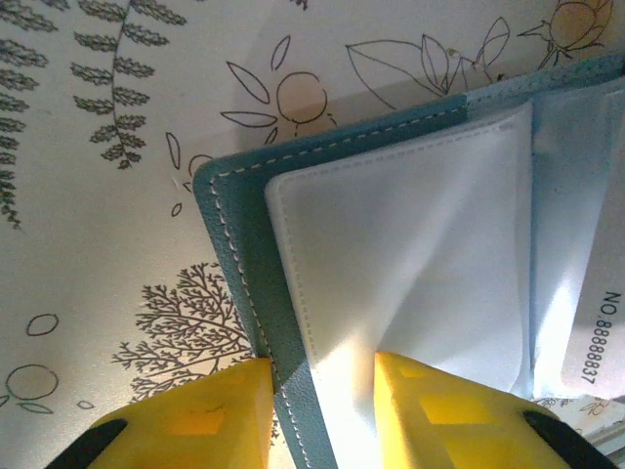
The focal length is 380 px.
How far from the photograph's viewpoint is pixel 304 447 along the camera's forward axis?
101 millimetres

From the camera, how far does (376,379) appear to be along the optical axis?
0.087m

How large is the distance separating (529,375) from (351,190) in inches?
3.22

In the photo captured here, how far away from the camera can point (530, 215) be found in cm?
9.2

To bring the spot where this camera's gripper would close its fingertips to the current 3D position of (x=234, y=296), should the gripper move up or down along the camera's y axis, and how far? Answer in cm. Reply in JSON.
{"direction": "up", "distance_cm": 2.1}

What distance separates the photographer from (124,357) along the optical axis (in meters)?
0.084

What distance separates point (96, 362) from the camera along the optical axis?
0.269ft

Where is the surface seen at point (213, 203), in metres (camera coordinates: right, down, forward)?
(-0.020, -0.006, 0.075)

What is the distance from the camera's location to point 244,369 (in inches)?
3.24

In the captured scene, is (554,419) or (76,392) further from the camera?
(76,392)

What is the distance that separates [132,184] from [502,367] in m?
0.105

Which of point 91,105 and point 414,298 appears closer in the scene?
point 91,105

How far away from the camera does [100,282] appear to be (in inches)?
3.04

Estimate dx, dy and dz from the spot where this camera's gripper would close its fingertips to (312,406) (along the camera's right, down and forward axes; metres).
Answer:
(-0.003, 0.009, 0.003)

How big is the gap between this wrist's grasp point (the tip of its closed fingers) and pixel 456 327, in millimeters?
36

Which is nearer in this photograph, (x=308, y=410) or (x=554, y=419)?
(x=554, y=419)

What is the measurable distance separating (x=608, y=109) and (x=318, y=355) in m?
0.081

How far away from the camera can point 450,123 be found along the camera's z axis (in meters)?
0.080

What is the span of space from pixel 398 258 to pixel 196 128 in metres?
0.050

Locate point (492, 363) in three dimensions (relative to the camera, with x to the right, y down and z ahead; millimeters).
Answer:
(49, 36, 104)

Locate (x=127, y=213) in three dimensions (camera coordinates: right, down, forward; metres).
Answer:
(-0.037, -0.004, 0.075)

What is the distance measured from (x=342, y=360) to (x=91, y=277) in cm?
5.8

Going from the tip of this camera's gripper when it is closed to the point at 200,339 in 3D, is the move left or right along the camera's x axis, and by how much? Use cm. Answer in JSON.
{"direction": "left", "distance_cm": 2.8}

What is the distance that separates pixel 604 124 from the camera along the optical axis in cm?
7.7

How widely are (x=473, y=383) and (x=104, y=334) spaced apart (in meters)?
0.076
